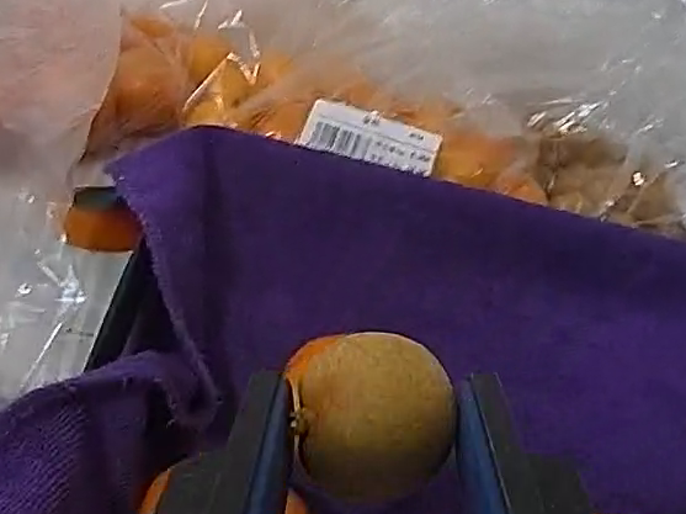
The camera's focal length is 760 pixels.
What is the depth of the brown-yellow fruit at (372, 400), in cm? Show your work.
Actual size: about 2.7 cm
Edge pixels: (367, 333), (381, 501)
Apparent size = sqrt((381 - 367)^2 + (501 - 333)^2) = 169 px
Depth = focal length * actual size / apparent size = 760 * 2.7 / 169 = 12.1 cm
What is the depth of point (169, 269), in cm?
21.5
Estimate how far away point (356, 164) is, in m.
0.287
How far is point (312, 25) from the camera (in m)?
0.335
